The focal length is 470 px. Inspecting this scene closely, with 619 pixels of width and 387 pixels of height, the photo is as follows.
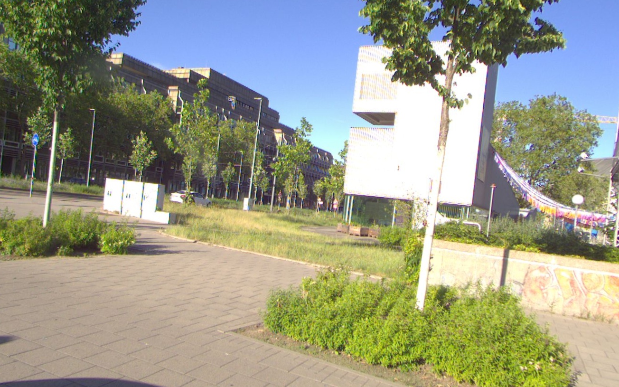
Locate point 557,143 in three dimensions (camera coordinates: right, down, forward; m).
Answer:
(39.74, -7.73, 76.23)

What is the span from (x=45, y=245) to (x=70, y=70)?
131 inches

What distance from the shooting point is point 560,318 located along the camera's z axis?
7.56 metres

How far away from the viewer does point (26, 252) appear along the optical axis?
738cm

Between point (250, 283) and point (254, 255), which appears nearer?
point (250, 283)

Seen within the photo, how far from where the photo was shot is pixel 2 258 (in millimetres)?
7185

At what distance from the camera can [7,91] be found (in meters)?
64.4

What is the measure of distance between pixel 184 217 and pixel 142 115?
59.2 metres

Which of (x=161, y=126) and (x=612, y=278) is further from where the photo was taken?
(x=161, y=126)

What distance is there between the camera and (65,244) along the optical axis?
812 centimetres

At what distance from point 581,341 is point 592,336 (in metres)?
0.56

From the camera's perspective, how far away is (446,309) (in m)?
5.97

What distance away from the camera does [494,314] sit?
17.4 ft

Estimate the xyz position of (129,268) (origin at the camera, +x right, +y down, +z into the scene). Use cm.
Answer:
(-289, 116, 743)

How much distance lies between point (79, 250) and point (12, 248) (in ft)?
3.83

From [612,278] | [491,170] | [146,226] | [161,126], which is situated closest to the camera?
[612,278]

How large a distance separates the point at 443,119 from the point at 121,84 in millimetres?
6881

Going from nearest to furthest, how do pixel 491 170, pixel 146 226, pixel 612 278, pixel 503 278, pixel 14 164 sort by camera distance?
pixel 612 278
pixel 503 278
pixel 146 226
pixel 491 170
pixel 14 164

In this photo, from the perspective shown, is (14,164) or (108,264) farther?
(14,164)

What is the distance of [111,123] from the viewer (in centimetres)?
6728

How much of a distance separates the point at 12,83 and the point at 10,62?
8.47 meters

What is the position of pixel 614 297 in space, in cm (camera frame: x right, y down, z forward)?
(488, 161, 754)

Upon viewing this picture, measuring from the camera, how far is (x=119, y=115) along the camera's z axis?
72916mm
